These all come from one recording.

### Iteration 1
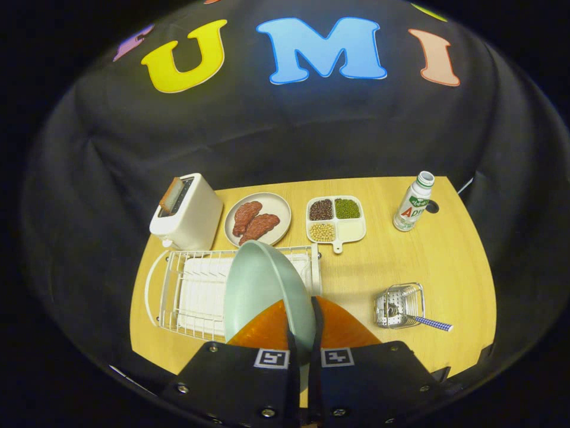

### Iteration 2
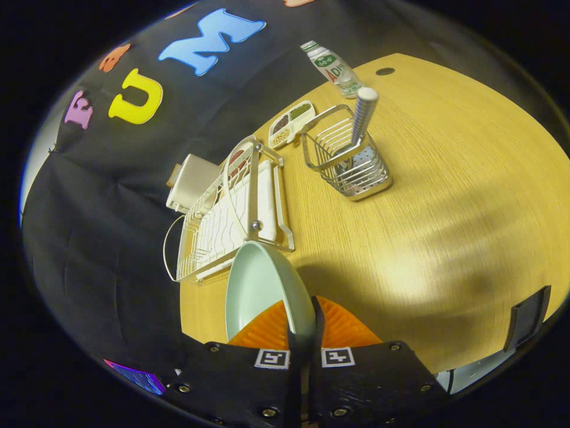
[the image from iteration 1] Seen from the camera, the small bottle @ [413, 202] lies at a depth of 353 mm.
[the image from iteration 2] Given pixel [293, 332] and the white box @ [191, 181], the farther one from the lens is the white box @ [191, 181].
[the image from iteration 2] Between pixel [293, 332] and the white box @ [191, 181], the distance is 610 mm.
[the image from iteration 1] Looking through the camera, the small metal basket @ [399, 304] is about 307 mm away.
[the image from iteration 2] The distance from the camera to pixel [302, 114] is 459 mm.
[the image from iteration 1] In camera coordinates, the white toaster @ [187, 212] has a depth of 443 mm.
